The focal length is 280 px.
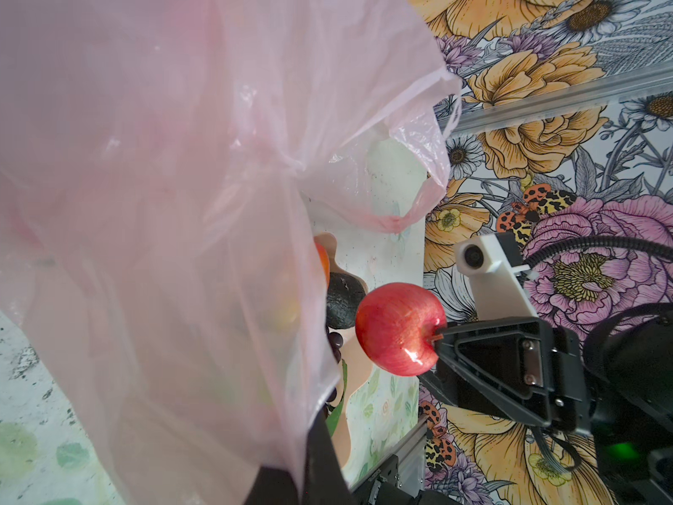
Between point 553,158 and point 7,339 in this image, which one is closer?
point 7,339

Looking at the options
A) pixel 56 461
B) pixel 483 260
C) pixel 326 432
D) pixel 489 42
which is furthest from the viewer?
pixel 489 42

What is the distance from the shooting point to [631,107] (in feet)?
2.16

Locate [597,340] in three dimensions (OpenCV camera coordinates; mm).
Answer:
(218, 69, 275)

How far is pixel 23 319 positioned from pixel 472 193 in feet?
2.84

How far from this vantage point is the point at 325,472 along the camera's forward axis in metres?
0.07

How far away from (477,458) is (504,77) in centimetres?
81.4

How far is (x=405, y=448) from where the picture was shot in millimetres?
673

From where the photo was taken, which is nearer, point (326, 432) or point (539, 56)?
point (326, 432)

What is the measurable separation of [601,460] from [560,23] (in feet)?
1.99

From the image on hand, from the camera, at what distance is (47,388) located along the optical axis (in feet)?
0.52

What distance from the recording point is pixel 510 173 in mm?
759

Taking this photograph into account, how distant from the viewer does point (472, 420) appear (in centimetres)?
75.2

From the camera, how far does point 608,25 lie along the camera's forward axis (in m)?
0.54

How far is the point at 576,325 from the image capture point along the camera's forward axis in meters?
0.67

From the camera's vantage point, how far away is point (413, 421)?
71.1cm

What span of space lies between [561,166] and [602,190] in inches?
3.36

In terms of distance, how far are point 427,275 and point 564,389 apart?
63.9 centimetres

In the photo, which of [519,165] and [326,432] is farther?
[519,165]

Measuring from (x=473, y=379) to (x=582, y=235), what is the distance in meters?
0.65

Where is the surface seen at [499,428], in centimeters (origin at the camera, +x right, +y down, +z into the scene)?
(36.6, 37.8, 72.5)

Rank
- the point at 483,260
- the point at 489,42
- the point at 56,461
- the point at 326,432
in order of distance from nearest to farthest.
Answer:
1. the point at 326,432
2. the point at 56,461
3. the point at 483,260
4. the point at 489,42

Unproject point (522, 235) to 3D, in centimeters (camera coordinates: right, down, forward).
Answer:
(43.1, -4.1, 73.6)
